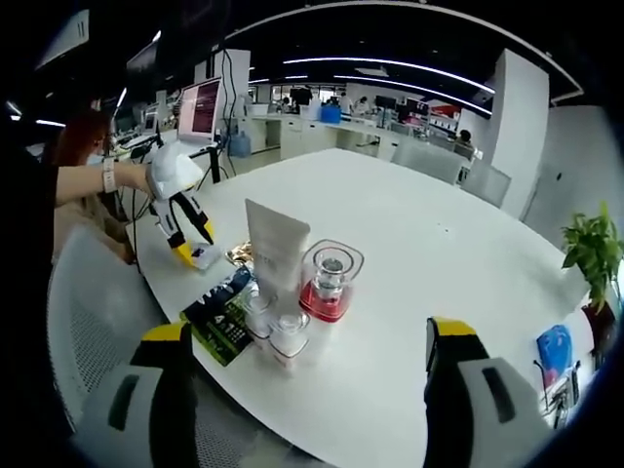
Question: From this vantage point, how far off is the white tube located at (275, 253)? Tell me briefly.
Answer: The camera is separated from the white tube located at (275, 253) by 6.0 inches.

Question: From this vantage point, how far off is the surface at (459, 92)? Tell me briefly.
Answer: The camera is separated from the surface at (459, 92) by 123.4 inches.

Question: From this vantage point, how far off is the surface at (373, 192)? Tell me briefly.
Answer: The camera is separated from the surface at (373, 192) by 25.7 inches.

